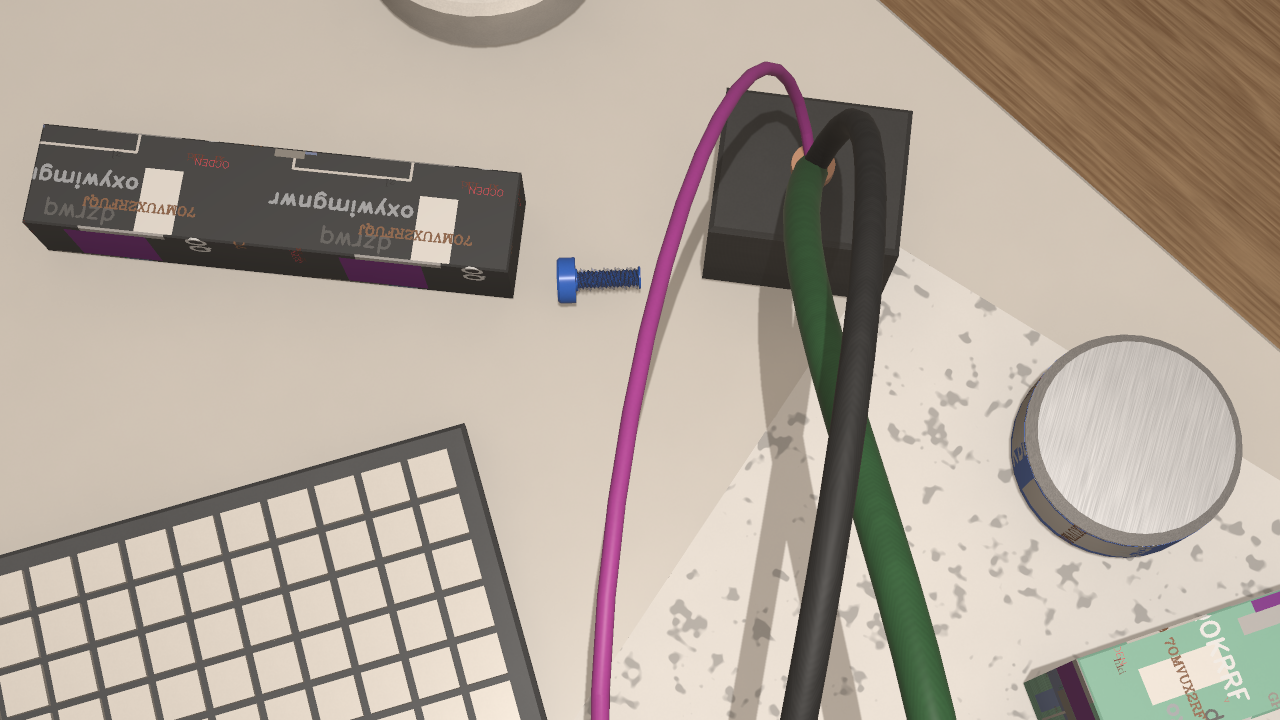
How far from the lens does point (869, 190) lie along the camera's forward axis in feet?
1.71

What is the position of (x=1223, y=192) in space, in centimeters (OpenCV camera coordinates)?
(46.6, -13.4, 139.6)

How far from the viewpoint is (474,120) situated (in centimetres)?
75.3

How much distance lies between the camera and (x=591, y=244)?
73.7 centimetres

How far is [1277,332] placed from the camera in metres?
1.36

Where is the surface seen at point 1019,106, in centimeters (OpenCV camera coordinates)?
(30.7, -20.5, 141.5)

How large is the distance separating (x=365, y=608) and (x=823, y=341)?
0.23m

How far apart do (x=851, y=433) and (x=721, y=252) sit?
0.780 feet

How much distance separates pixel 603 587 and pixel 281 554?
0.940ft

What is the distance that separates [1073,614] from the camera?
695 mm

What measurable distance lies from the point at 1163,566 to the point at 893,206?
7.17 inches

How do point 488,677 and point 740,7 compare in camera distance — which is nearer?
point 488,677

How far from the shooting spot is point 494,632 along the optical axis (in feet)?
2.23

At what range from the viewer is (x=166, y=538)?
0.68 meters

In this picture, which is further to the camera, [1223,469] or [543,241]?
[543,241]

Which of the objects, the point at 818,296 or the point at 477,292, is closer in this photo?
the point at 818,296

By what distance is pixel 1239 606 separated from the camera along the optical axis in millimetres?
610
